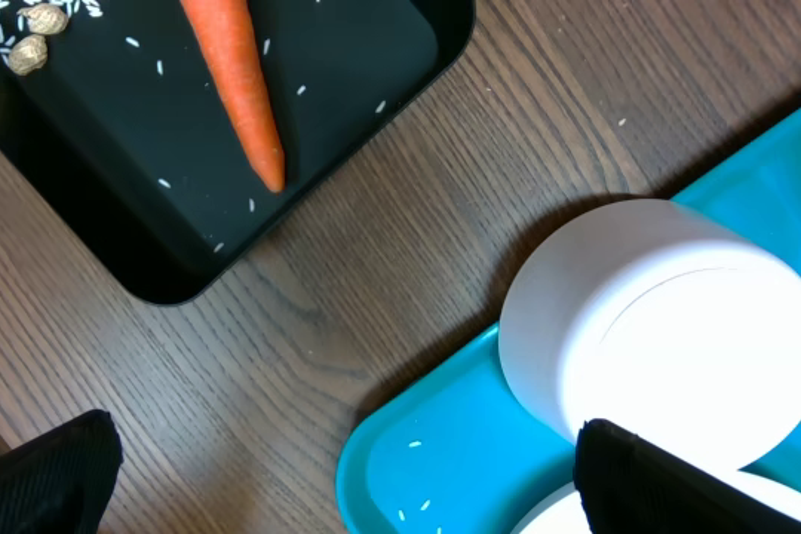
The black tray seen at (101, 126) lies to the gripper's left.
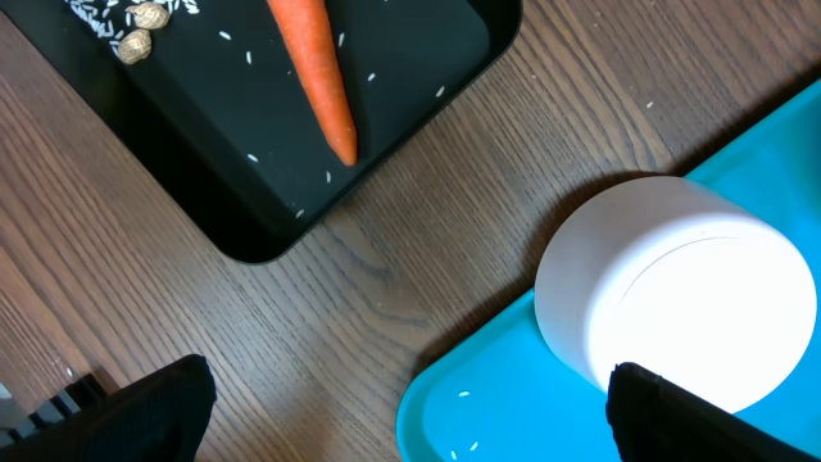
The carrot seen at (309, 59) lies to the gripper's left.
